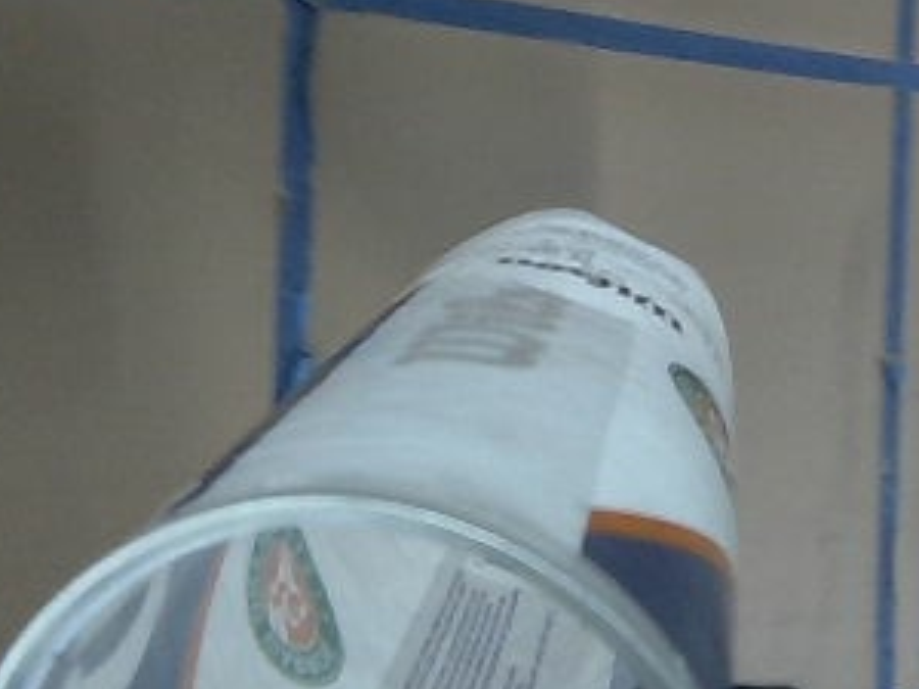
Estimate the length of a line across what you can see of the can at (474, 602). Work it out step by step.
Actual size ≈ 7.5 cm
Edge pixels: (47, 607), (727, 600)
Size in the image = sqrt((727 - 47)^2 + (607 - 600)^2) = 680 px
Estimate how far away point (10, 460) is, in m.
0.340
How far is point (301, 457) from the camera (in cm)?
15.9
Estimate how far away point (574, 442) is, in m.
0.169
